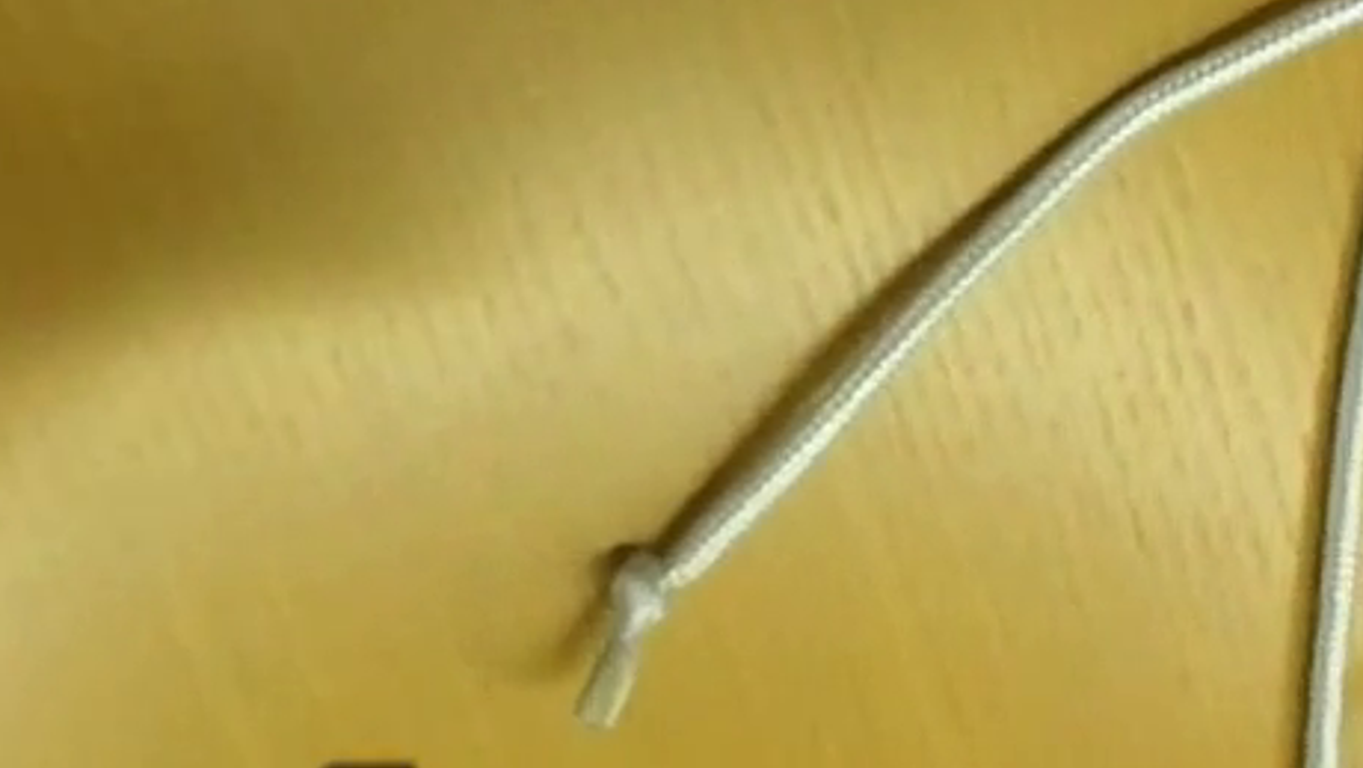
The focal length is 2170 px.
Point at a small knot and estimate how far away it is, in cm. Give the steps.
Pixel: (635, 594)
Endpoints: (605, 728), (648, 549)
Span in pixels = sqrt((648 - 605)^2 + (728 - 549)^2) = 184 px
Actual span ≈ 2.9 cm
Distance from the camera = focal length * actual span / span in pixels = 2170 * 2.9 / 184 = 34.2 cm
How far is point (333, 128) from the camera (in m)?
0.322
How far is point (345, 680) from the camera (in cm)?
34.3
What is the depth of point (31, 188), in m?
0.312
